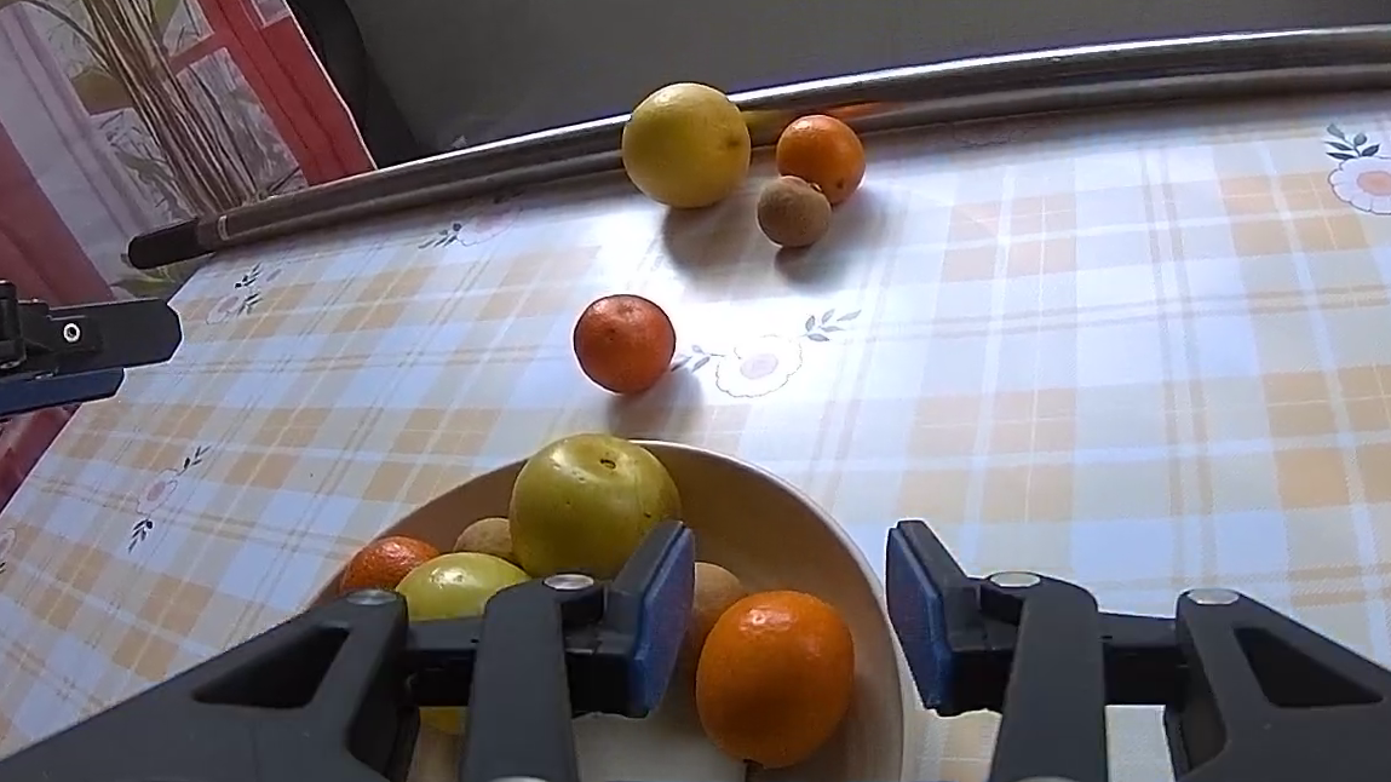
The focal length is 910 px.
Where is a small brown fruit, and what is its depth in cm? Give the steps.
Position in the image: (797, 216)
Edge pixels: (757, 212), (831, 212)
Size in the image = 831 - 757 = 74 px
True size ~ 2.9 cm
Depth = focal length * true size / size in the image = 910 * 2.9 / 74 = 35.7 cm
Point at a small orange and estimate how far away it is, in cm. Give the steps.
Position in the image: (817, 150)
Edge pixels: (782, 130), (861, 178)
Size in the image = sqrt((861 - 782)**2 + (178 - 130)**2) = 92 px
True size ~ 3.8 cm
Depth = focal length * true size / size in the image = 910 * 3.8 / 92 = 37.6 cm
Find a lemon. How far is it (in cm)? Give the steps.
Position in the image: (689, 144)
Edge pixels: (622, 145), (749, 145)
Size in the image = 749 - 622 = 127 px
True size ~ 5.6 cm
Depth = focal length * true size / size in the image = 910 * 5.6 / 127 = 40.1 cm
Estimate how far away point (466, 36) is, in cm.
159.6
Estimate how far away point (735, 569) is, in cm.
23.6
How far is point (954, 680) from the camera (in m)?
0.09
